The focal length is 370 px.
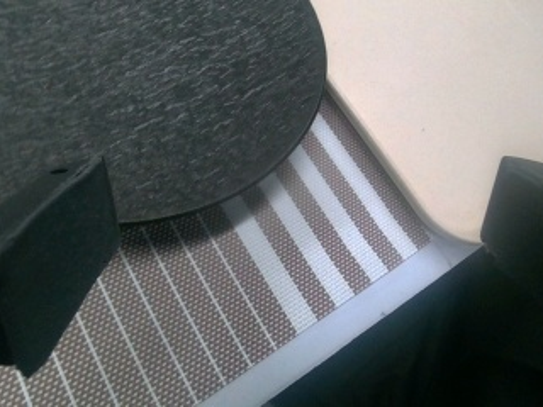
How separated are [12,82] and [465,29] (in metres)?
0.286

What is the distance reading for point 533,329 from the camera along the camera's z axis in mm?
181

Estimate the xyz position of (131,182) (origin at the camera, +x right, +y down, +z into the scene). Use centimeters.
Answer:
(-6.0, -0.9, 15.8)

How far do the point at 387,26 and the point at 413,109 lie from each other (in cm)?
6.9

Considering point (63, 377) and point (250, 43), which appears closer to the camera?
point (63, 377)

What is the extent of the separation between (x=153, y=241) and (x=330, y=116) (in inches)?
4.71

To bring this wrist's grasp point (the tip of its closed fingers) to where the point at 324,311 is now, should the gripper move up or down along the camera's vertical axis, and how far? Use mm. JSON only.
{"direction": "down", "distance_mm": 54}

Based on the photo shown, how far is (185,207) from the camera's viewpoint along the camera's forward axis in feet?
0.503

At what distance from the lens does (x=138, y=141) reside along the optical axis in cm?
17.0

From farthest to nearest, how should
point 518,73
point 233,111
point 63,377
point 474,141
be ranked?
1. point 518,73
2. point 474,141
3. point 233,111
4. point 63,377

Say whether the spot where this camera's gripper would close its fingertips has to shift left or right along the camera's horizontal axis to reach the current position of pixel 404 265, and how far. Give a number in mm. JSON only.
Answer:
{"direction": "right", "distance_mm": 62}

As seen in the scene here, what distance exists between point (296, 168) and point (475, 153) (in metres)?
0.116

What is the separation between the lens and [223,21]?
207mm

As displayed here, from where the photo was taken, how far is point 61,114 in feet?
0.556

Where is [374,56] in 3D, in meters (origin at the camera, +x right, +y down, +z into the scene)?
(0.066, -0.095, 0.237)

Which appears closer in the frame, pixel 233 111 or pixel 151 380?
pixel 151 380

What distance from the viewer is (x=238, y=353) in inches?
6.15

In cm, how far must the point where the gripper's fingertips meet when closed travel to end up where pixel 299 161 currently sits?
9.2

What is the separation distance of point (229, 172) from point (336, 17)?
149 mm

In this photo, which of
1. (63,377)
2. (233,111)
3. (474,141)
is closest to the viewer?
(63,377)

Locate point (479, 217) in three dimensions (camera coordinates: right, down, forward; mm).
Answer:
(117, 8, 204)

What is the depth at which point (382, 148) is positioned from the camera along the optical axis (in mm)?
199

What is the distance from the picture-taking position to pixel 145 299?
157 mm

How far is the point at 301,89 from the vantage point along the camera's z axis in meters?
0.191

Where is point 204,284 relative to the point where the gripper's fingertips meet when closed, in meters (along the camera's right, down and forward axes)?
(-0.036, 0.040, 0.056)

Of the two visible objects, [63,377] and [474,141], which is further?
[474,141]

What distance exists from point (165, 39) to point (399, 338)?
0.195 m
